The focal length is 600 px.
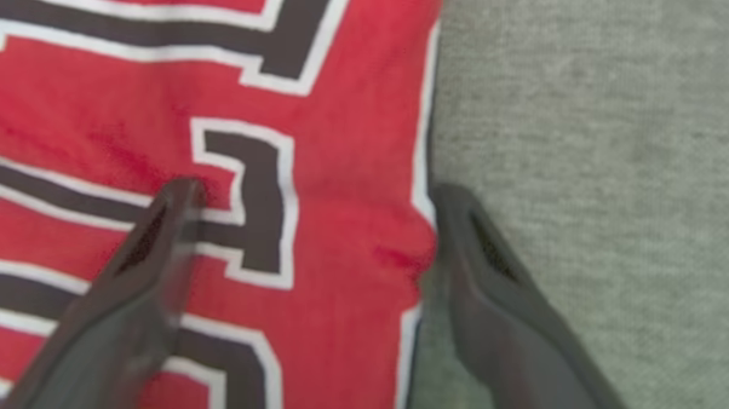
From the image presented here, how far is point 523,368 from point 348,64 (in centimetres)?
4.8

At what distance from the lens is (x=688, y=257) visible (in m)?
0.09

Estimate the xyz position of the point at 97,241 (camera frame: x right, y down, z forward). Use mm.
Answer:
(-43, 6, 93)

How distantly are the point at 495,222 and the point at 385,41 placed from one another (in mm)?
32

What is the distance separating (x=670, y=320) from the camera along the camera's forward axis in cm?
9.1

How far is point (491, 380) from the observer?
0.08 m

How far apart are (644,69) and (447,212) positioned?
0.122ft

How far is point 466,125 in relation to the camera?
9.4 cm

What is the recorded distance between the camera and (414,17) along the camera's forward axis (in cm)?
8.7

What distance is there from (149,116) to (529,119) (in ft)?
0.20

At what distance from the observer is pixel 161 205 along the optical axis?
0.300 feet

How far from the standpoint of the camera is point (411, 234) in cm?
9.2

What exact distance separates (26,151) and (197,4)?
0.128ft

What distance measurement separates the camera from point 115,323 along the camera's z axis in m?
0.07

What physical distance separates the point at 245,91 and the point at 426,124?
0.094 ft

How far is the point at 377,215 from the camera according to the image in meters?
0.09

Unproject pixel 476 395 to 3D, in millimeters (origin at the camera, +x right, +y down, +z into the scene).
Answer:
(17, 29, 94)

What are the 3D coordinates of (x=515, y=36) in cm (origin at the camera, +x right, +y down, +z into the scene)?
(2.4, -2.7, 9.4)
